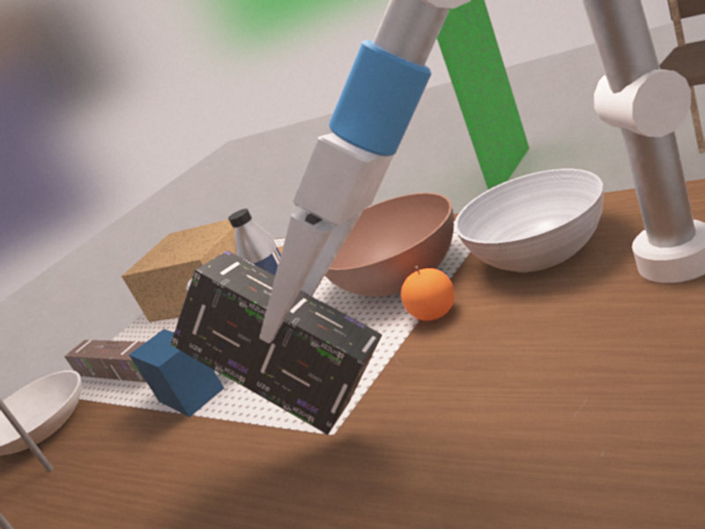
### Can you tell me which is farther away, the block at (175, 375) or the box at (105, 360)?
the box

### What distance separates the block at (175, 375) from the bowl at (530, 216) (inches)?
19.3 inches

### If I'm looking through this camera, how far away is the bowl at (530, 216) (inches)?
35.6 inches

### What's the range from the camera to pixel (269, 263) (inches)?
37.2 inches

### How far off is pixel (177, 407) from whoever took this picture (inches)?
33.7 inches

